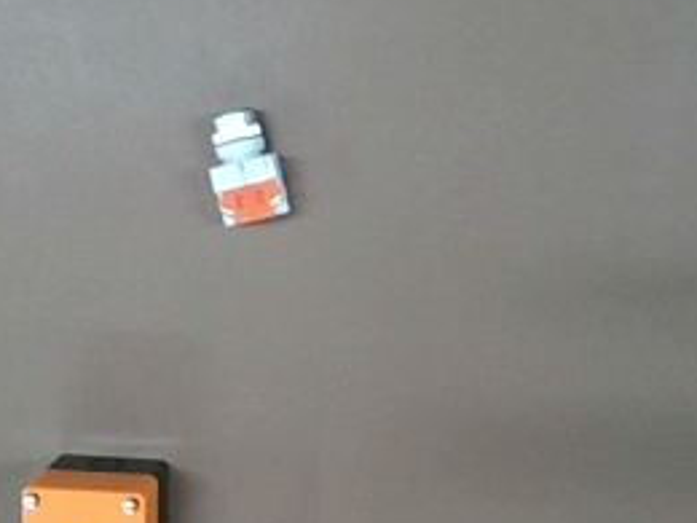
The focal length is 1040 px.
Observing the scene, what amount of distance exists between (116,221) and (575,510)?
0.325 meters

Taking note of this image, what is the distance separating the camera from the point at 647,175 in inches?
23.63

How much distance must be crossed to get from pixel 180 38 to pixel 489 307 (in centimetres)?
23.7

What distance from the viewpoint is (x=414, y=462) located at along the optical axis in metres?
0.626

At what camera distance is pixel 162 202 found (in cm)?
61.3

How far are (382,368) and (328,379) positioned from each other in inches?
1.29

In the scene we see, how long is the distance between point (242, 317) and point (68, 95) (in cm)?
16.6

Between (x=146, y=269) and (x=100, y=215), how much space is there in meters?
0.042

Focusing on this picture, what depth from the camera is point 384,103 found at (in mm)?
602

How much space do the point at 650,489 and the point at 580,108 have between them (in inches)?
8.99

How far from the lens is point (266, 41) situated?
0.600 meters

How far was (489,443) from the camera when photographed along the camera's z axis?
0.623 meters

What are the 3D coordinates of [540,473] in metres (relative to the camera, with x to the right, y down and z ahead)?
(0.114, 0.127, 0.623)

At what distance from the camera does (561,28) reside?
0.593 meters

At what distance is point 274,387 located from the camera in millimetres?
624

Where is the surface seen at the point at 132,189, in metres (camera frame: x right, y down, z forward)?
(-0.128, -0.042, 0.613)

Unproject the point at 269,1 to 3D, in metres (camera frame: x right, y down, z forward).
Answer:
(-0.046, -0.147, 0.597)

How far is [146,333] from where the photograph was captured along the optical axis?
2.046 ft
